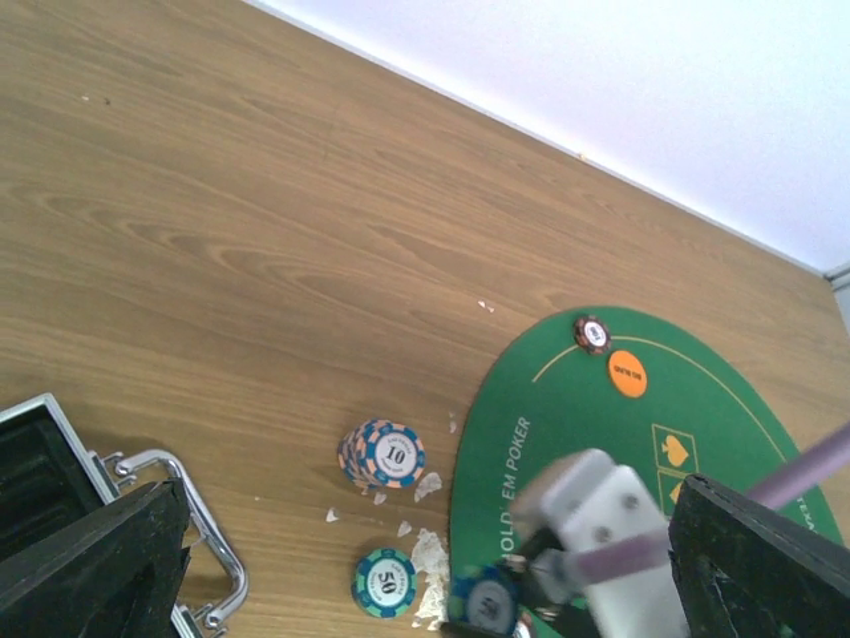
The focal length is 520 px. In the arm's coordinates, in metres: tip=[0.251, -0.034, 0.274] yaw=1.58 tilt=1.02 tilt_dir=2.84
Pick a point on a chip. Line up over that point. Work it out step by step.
Chip: at (385, 574)
Spot straight below the gripper: (228, 579)
Error right in the image ~ 0.093 m
Error up in the image ~ 0.004 m
Image right, in the arm's axes = (cos(yaw), sin(yaw)) = (cos(1.58), sin(1.58)) = (-0.009, 1.000)
Image up, in the arm's axes = (-sin(yaw), cos(yaw)) = (-1.000, -0.009)
Move = error right * image right + error up * image up = 0.093 * (-0.009, 1.000) + 0.004 * (-1.000, -0.009) = (-0.005, 0.093) m
Goal = tip + move = (0.251, -0.034) + (-0.005, 0.093) = (0.246, 0.059) m
Length of the move = sqrt((-0.005)**2 + 0.093**2) = 0.093 m
Already lined up (within 0.02 m)? 0.093 >= 0.02, so no
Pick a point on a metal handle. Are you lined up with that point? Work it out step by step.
Metal handle: at (217, 612)
Spot straight below the gripper: (228, 579)
Error right in the image ~ -0.005 m
Error up in the image ~ -0.016 m
Image right, in the arm's axes = (cos(yaw), sin(yaw)) = (cos(1.58), sin(1.58)) = (-0.009, 1.000)
Image up, in the arm's axes = (-sin(yaw), cos(yaw)) = (-1.000, -0.009)
Move = error right * image right + error up * image up = -0.005 * (-0.009, 1.000) + (-0.016) * (-1.000, -0.009) = (0.016, -0.005) m
Goal = tip + move = (0.251, -0.034) + (0.016, -0.005) = (0.267, -0.039) m
Length of the move = sqrt(0.016**2 + (-0.005)**2) = 0.017 m
Lined up (within 0.02 m)? 0.017 < 0.02, so yes
